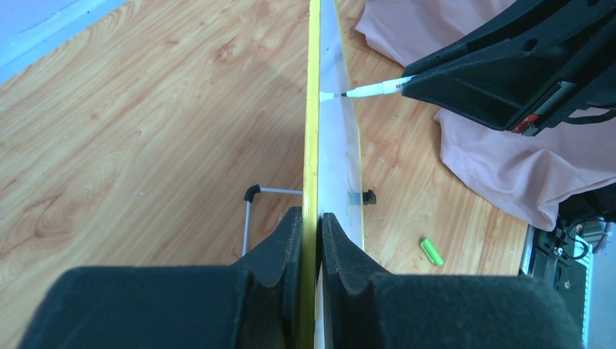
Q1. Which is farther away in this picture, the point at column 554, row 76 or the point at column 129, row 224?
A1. The point at column 129, row 224.

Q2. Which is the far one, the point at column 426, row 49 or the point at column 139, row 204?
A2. The point at column 426, row 49.

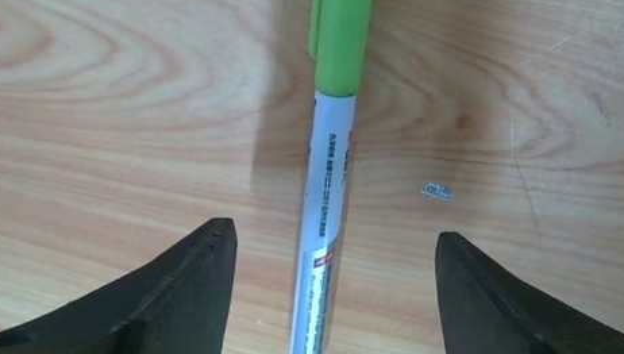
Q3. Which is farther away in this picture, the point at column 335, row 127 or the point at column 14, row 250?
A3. The point at column 14, row 250.

